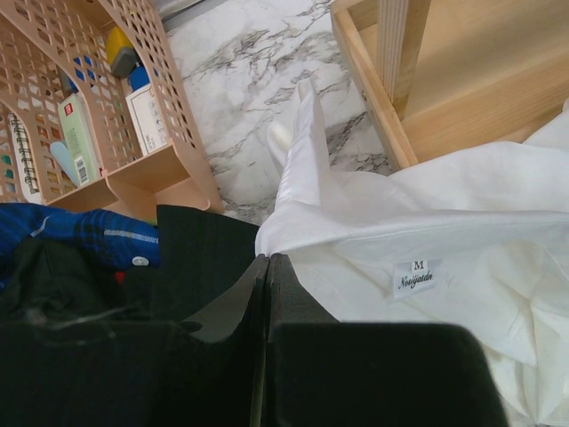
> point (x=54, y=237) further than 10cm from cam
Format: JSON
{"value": true}
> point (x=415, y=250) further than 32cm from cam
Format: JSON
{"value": false}
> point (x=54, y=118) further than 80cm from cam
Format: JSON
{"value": false}
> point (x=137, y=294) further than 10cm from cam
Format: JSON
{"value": true}
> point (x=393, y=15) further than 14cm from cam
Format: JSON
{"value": true}
